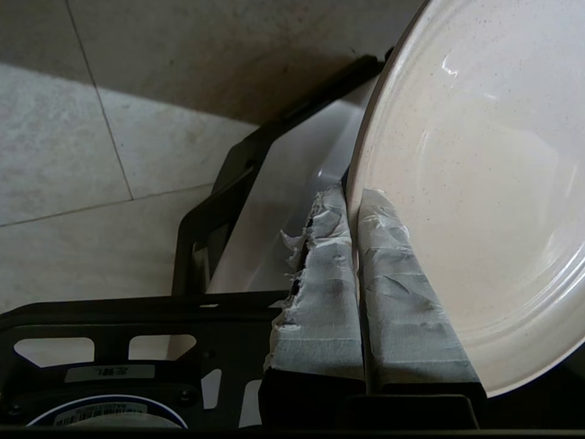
- the spot at pixel x=48, y=264/the spot at pixel x=127, y=49 closer to camera: the spot at pixel x=127, y=49
- estimated depth of the spot at pixel x=64, y=85: 54.9cm
- viewer distance to the spot at pixel x=259, y=192: 43.4cm
- the spot at pixel x=230, y=216 z distance from camera: 44.5cm
- the spot at pixel x=99, y=231 depth estimate: 64.1cm
- the spot at pixel x=259, y=192 to the spot at pixel x=246, y=168 straight line: 3.1cm
- the spot at pixel x=246, y=168 depth: 44.1cm
